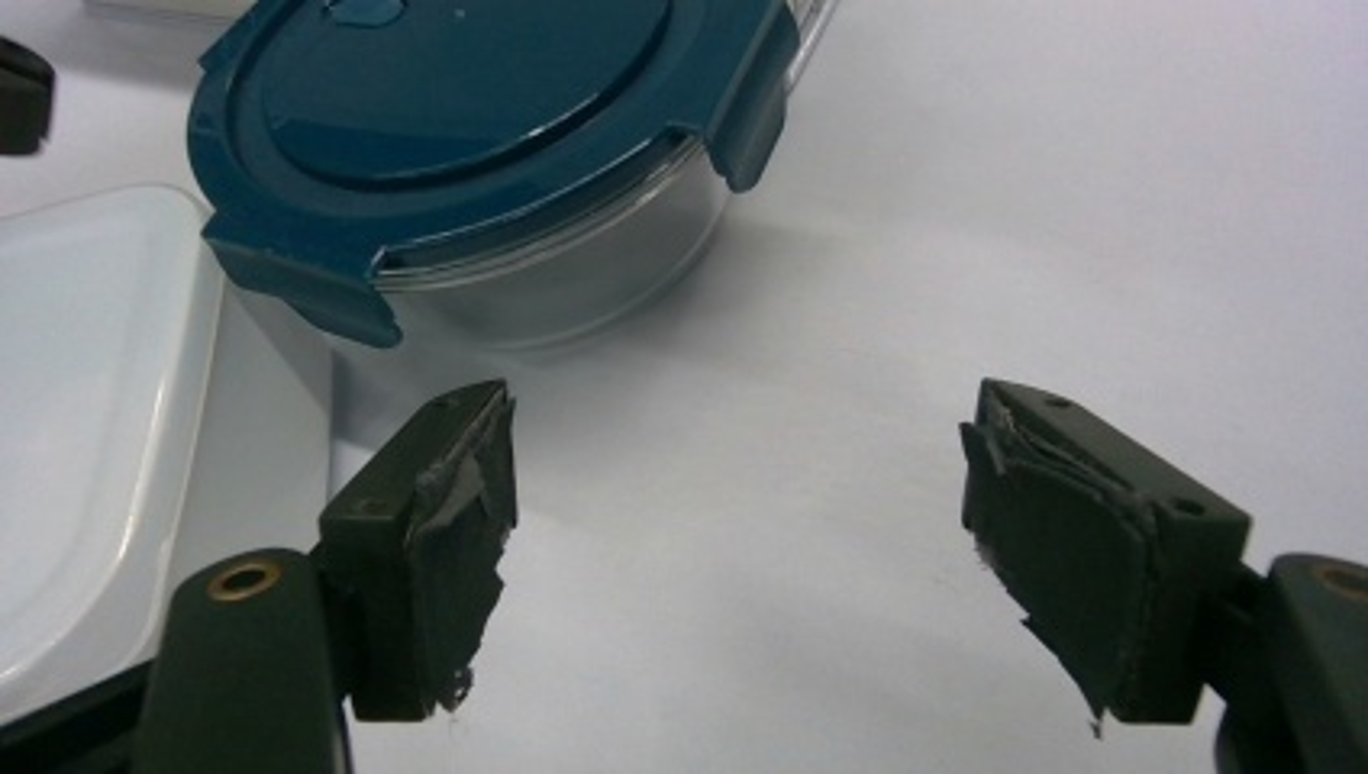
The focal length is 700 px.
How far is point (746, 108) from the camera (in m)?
0.153
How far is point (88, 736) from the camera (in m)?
0.057
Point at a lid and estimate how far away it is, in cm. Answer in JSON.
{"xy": [421, 127], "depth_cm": 15.7}
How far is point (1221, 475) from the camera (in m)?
0.156
